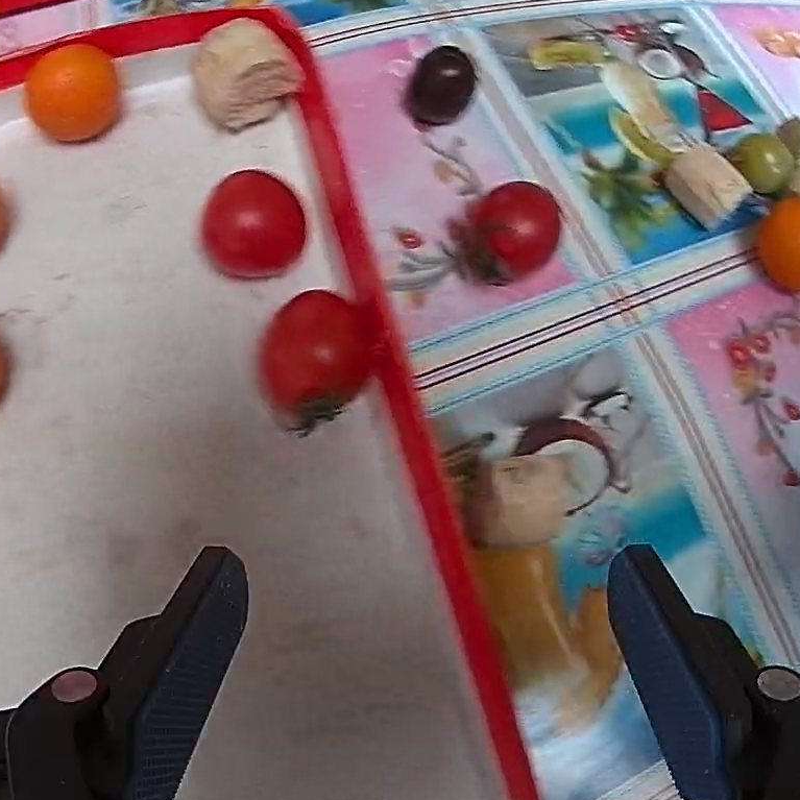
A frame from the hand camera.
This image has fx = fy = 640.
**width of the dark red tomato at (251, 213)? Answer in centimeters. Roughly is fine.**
3 centimeters

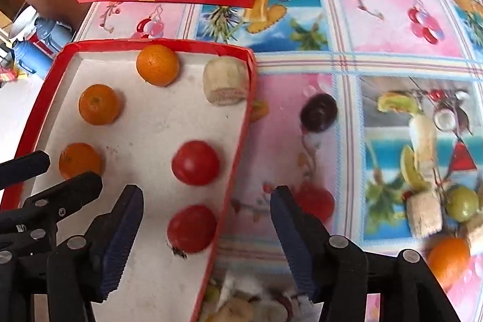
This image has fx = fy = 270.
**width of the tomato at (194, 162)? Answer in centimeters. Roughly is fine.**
3 centimeters

